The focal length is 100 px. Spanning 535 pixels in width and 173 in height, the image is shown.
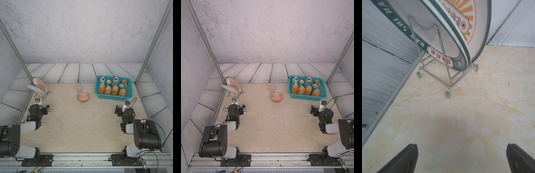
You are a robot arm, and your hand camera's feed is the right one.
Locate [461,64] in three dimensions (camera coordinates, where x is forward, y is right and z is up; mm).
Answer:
(173, 24, 37)

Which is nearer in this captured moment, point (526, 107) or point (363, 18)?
point (526, 107)

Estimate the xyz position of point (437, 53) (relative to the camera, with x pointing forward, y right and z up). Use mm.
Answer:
(242, -24, 74)

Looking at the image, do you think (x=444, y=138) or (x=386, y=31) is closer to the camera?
(x=444, y=138)

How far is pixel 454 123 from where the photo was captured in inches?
7.50

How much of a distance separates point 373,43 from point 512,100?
35.6 centimetres

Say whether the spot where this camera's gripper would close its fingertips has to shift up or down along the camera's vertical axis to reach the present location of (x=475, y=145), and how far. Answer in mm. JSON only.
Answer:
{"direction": "down", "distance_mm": 43}

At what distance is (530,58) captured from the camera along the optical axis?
0.279 meters

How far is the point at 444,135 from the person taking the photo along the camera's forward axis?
0.591ft

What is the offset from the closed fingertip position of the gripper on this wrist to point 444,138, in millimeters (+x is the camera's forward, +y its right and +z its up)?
(84, -17, -36)

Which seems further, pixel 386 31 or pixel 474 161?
pixel 386 31

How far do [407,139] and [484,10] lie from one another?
0.789ft

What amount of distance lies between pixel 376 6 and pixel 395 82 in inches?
7.36

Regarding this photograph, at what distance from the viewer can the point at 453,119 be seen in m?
0.196

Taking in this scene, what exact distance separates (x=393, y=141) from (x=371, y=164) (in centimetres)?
4.0

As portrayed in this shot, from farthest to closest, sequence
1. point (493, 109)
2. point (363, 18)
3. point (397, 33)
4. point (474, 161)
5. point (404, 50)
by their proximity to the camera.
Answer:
point (404, 50)
point (397, 33)
point (363, 18)
point (493, 109)
point (474, 161)

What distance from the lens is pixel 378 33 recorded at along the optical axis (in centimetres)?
27.1

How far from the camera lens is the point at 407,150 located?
0.270 ft

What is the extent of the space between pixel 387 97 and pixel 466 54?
11.04 inches

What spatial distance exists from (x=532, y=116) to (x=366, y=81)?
38.5 centimetres

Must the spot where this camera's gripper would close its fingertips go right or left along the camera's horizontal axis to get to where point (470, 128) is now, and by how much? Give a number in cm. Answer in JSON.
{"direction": "right", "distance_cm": 3.3}

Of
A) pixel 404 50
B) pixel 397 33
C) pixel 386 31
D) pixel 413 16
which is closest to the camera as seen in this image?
pixel 413 16

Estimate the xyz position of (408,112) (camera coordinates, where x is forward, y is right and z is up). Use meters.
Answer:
(0.221, -0.086, -0.054)

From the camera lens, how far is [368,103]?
27.1cm

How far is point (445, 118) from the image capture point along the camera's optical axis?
0.200 m

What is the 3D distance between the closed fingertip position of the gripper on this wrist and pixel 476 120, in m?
0.107

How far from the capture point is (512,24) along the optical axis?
1.031 feet
